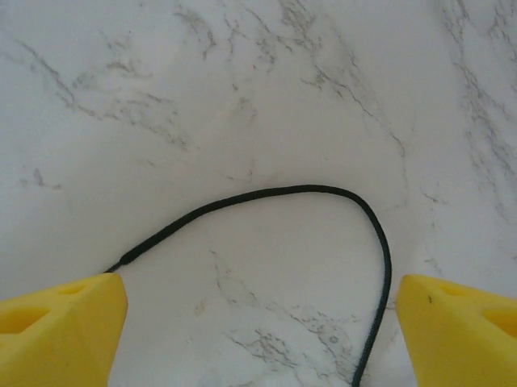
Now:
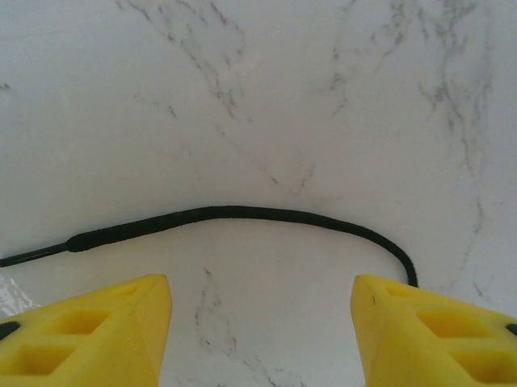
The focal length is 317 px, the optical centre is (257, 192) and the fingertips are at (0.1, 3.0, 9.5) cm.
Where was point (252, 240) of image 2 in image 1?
[233, 221]
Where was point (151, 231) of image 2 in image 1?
[164, 237]
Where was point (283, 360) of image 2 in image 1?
[295, 299]
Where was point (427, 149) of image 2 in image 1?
[330, 116]
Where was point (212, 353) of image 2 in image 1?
[241, 307]
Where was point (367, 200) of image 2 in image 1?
[301, 166]
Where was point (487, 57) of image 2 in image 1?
[342, 41]
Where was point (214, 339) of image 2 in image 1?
[237, 297]
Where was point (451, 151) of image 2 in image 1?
[350, 110]
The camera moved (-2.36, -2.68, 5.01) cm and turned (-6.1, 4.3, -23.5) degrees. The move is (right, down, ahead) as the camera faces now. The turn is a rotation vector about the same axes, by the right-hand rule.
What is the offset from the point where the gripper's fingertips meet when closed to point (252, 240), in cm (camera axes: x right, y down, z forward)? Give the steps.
Match in image 1: (233, 221)
Lens distortion: small
Without the rotation = (233, 221) rotated by (6.1, -4.3, 23.5) degrees = (207, 171)
Parallax in y = 171 - 240 = -69 px
Pixels from centre = 171 - 192 = -21 px
Depth = (focal length * move down - pixels from centre * move ahead) / parallax = (317 * (-2.68) - (-21) * 5.01) / (-69) = (-849.56 - (-105.21)) / (-69) = -744.35 / (-69) = 10.8 cm
Right of the camera = (x - centre x) * depth / focal length = (252 - 257) * 10.8 / 317 = -0.2 cm
Down from the camera = (y - centre y) * depth / focal length = (240 - 192) * 10.8 / 317 = 1.6 cm
From the fingertips = (right, down, depth) - fingertips = (-0.2, 1.6, 10.8) - (0.1, 3.0, 9.5) = (-0.3, -1.4, 1.3) cm
Between the fingers? no
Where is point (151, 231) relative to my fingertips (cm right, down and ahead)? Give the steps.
Match in image 1: (164, 237)
Lens distortion: small
Without the rotation = (164, 237) rotated by (6.1, -4.3, 23.5) degrees = (135, 158)
Parallax in y = 158 - 231 = -73 px
Pixels from centre = 158 - 192 = -34 px
Depth = (focal length * move down - pixels from centre * move ahead) / parallax = (317 * (-2.68) - (-34) * 5.01) / (-73) = (-849.56 - (-170.34)) / (-73) = -679.22 / (-73) = 9.3 cm
Right of the camera = (x - centre x) * depth / focal length = (151 - 257) * 9.3 / 317 = -3.1 cm
Down from the camera = (y - centre y) * depth / focal length = (231 - 192) * 9.3 / 317 = 1.1 cm
From the fingertips = (right, down, depth) - fingertips = (-3.1, 1.1, 9.3) - (0.1, 3.0, 9.5) = (-3.2, -1.9, -0.2) cm
Between the fingers? maybe
